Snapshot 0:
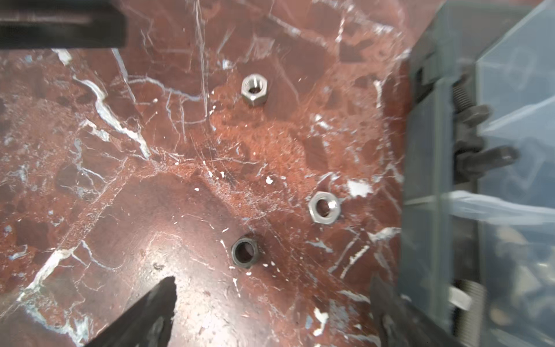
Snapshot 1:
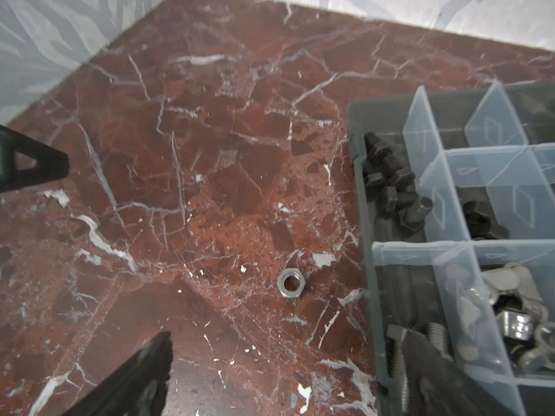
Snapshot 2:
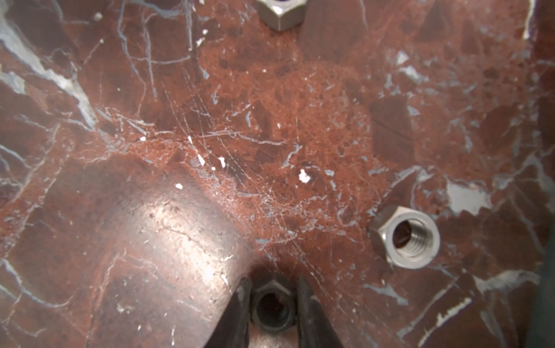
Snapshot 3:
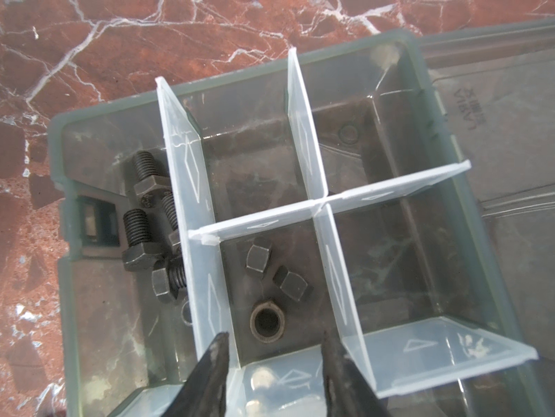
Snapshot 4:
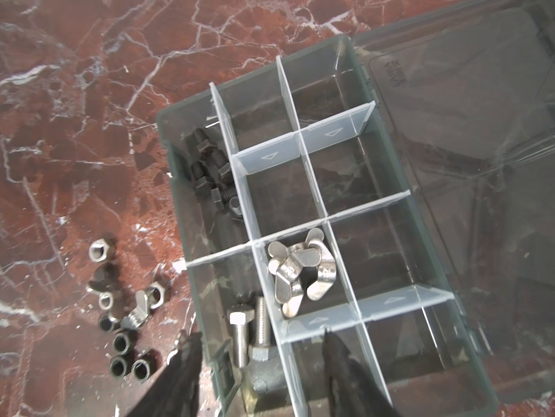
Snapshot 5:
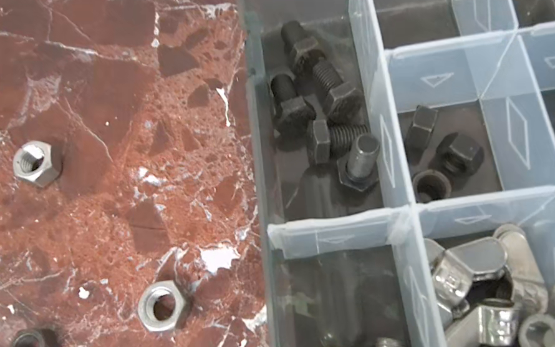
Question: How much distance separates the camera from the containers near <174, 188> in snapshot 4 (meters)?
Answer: 0.215m

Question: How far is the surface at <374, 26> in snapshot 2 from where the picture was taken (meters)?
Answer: 0.098m

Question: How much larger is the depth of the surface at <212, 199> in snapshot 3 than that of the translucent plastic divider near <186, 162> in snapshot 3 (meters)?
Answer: 0.038m

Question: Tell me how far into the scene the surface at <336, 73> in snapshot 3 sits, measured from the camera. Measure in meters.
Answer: 0.139m

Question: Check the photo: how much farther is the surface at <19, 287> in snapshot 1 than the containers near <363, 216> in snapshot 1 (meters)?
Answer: 0.078m

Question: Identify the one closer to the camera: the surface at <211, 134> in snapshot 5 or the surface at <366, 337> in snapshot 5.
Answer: The surface at <366, 337> in snapshot 5

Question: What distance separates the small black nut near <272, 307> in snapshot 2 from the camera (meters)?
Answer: 0.094m

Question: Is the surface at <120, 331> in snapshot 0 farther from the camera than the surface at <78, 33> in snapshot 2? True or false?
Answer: False

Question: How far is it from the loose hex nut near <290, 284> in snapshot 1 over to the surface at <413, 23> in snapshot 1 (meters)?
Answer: 0.439m

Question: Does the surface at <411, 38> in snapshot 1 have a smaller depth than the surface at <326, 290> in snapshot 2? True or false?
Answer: False

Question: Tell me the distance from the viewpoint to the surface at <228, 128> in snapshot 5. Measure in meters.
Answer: 0.264m

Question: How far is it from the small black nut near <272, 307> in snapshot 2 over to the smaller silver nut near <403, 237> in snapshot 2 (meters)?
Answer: 0.071m

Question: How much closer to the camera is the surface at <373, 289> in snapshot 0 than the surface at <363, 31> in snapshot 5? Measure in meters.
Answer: 0.143m

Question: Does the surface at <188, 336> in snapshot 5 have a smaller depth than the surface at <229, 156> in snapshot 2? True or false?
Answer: False

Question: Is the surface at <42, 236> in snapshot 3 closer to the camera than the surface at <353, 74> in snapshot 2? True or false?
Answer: False

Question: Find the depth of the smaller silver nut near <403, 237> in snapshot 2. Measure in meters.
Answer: 0.095m

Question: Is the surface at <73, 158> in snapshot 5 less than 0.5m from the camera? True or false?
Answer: True

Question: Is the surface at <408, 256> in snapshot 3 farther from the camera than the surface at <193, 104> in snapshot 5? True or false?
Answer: False

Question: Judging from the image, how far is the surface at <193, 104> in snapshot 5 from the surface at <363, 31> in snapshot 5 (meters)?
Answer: 0.112m

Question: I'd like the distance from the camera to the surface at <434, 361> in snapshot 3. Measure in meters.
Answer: 0.098m

